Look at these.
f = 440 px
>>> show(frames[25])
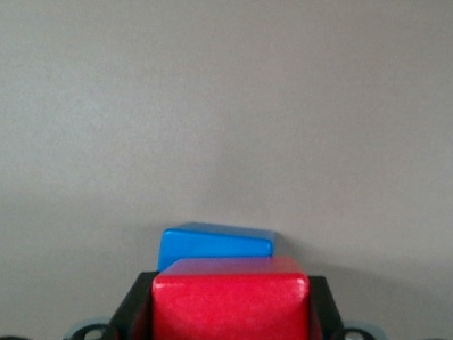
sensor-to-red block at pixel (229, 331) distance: 15 cm
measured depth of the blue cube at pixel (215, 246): 19 cm
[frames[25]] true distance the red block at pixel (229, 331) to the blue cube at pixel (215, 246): 5 cm
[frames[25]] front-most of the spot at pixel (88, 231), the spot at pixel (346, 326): the spot at pixel (346, 326)
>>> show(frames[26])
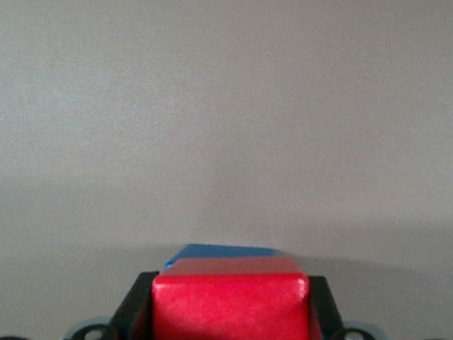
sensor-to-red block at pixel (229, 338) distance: 15 cm
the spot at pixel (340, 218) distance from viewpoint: 23 cm
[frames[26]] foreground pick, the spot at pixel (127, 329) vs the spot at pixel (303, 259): the spot at pixel (127, 329)
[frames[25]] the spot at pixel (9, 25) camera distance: 27 cm
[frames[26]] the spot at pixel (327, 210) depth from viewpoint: 24 cm
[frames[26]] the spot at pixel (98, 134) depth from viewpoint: 25 cm
